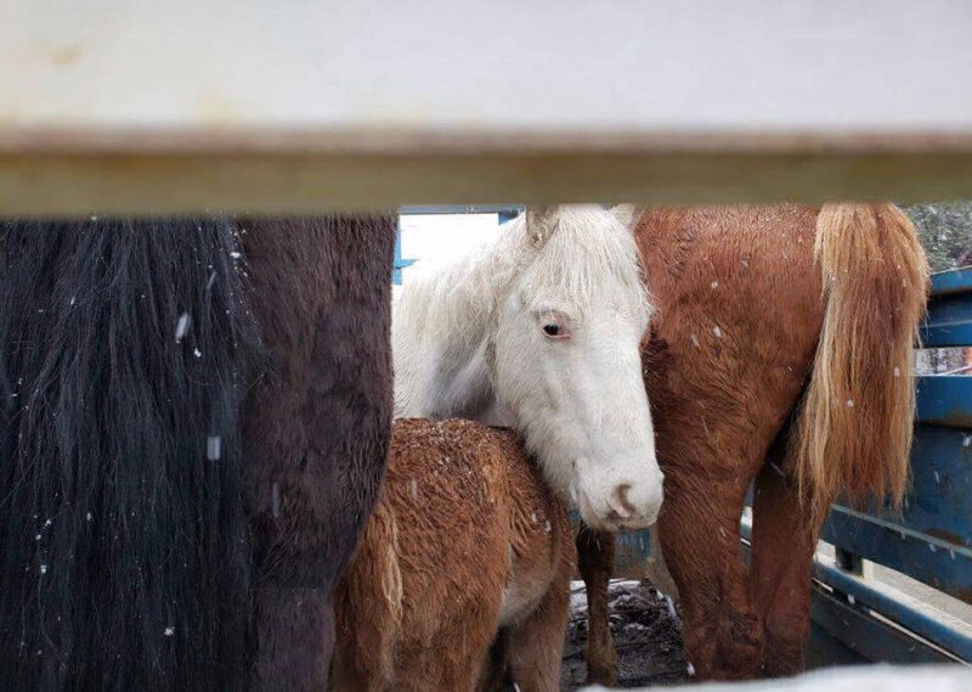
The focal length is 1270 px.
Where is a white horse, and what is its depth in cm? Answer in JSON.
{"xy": [543, 355], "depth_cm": 214.2}
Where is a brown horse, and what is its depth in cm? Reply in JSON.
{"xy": [768, 409], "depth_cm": 228.0}
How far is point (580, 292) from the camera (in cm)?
211.5
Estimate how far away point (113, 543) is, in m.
1.442
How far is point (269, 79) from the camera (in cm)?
97.1
